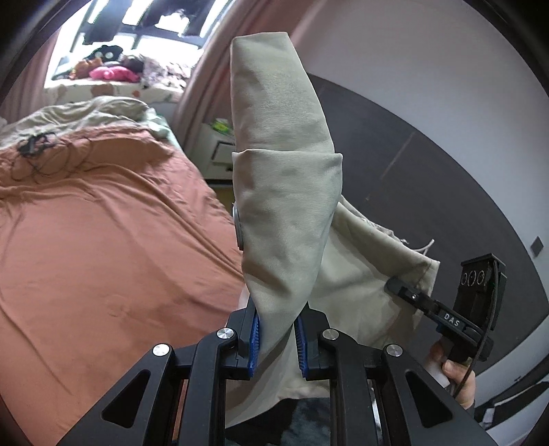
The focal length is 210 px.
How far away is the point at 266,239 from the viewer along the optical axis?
9.5cm

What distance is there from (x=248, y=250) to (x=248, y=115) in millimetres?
69

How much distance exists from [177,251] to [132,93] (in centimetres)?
144.4

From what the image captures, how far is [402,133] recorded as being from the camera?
92.6 centimetres

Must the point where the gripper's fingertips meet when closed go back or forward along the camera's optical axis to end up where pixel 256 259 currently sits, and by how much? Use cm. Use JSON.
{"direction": "back", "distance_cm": 3.5}

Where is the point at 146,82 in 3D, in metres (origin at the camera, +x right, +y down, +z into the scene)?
(-0.978, -1.177, 1.039)

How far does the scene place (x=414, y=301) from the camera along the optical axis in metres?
0.18

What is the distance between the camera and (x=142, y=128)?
30.02 inches

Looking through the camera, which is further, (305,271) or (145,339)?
(145,339)

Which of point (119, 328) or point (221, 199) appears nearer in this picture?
point (119, 328)

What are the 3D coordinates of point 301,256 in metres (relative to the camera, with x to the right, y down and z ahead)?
(0.012, 0.008, 0.096)

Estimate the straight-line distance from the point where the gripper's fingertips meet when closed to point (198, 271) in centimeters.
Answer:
45.7

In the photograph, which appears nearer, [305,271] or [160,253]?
[305,271]

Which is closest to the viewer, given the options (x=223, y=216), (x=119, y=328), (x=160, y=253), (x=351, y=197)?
(x=119, y=328)

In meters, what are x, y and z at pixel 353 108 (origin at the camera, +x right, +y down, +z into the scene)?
(0.504, -0.837, 1.106)

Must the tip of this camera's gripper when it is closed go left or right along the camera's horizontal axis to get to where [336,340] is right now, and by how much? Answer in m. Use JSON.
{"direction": "right", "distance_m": 0.024}

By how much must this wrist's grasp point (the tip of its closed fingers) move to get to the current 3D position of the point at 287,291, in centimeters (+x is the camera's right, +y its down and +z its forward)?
(0.5, -1.1, -3.8)

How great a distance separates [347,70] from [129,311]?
5.664 feet

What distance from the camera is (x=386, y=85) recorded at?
36.35 inches

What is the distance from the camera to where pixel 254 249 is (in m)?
0.10

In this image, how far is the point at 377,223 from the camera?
1110mm

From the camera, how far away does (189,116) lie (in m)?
1.39

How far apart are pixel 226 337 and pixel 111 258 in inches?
20.24

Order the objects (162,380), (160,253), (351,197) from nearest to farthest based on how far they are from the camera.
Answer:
(162,380)
(160,253)
(351,197)

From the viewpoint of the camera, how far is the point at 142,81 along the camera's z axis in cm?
102.0

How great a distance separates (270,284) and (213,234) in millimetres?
599

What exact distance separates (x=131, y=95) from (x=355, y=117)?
5.281 ft
